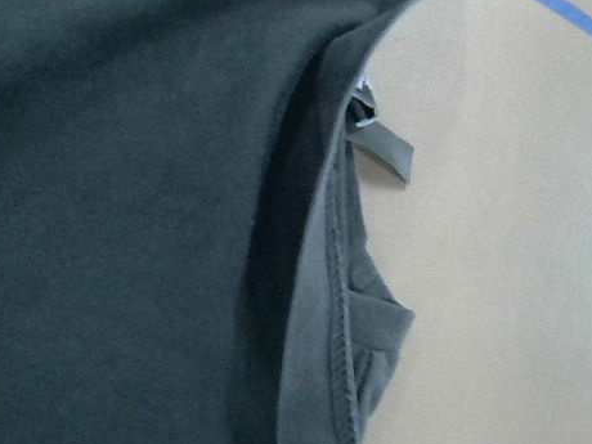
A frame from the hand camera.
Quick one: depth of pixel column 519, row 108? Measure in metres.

That's 0.264 m.

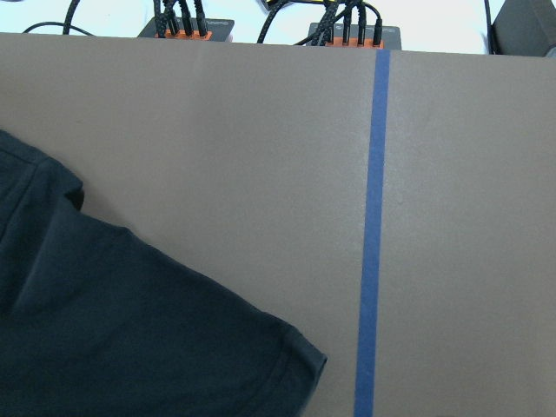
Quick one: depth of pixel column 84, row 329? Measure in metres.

That's 0.239 m.

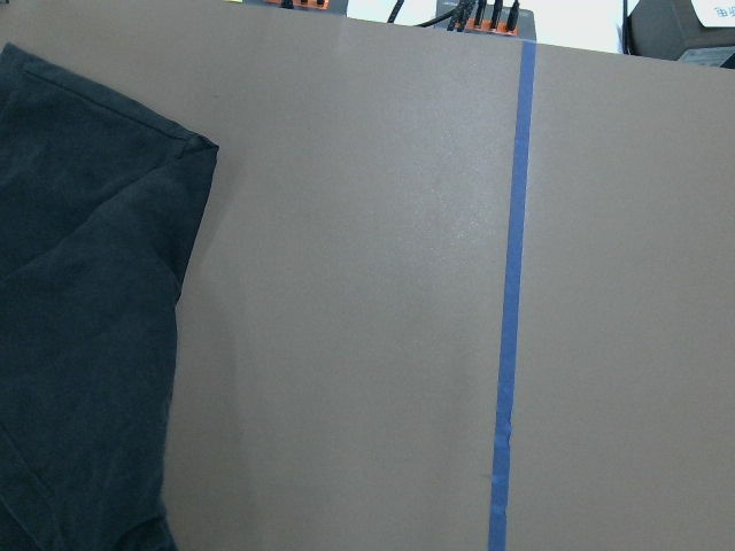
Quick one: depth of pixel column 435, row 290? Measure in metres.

That's 0.340 m.

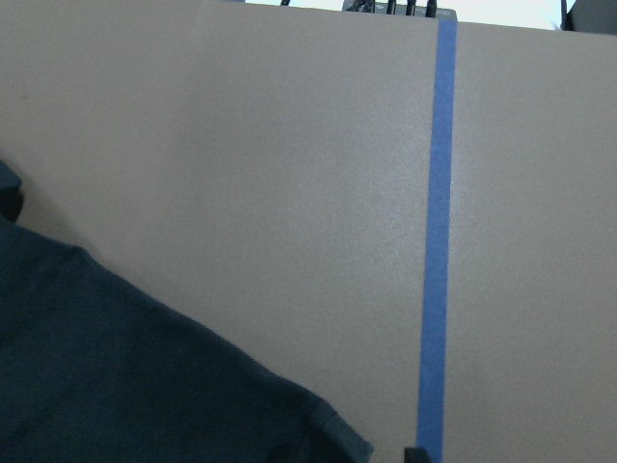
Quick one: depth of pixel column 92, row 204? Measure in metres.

That's 0.209 m.

